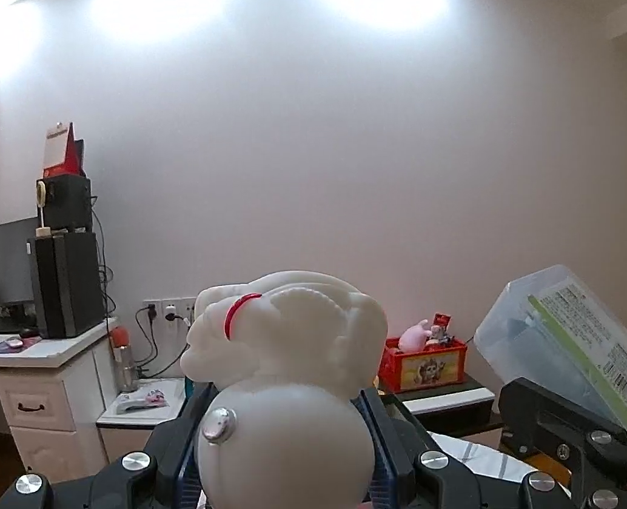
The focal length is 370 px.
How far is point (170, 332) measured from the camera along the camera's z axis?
1.41 meters

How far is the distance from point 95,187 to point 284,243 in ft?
2.75

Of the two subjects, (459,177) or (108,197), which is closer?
(108,197)

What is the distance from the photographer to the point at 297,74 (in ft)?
4.80

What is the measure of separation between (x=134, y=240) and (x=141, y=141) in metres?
0.42

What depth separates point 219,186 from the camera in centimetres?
143.8

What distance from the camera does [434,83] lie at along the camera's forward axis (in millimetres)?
1549

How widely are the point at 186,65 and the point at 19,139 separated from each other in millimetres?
873

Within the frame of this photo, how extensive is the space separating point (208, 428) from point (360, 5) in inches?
74.63

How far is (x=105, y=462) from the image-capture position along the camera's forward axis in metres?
1.02

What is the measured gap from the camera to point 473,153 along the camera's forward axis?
1.59 m

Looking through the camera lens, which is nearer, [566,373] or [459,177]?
[566,373]

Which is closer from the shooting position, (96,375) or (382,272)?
(96,375)

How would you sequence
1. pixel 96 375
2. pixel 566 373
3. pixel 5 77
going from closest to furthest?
pixel 566 373
pixel 96 375
pixel 5 77

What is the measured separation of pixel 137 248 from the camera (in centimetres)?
140.0

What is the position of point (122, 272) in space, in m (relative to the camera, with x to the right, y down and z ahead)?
(-0.782, 0.061, 1.394)

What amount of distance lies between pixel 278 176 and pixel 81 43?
3.915 feet

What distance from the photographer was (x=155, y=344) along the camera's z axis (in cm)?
140.1

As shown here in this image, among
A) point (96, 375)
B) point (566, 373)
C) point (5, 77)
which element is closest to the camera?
point (566, 373)

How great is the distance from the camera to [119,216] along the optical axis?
138.4 cm

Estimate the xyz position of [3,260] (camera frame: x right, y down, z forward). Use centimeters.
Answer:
(-126.8, -1.3, 115.5)

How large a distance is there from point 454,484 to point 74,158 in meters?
1.48

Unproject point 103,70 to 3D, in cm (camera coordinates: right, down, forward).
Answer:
(-91.0, -86.1, 134.6)
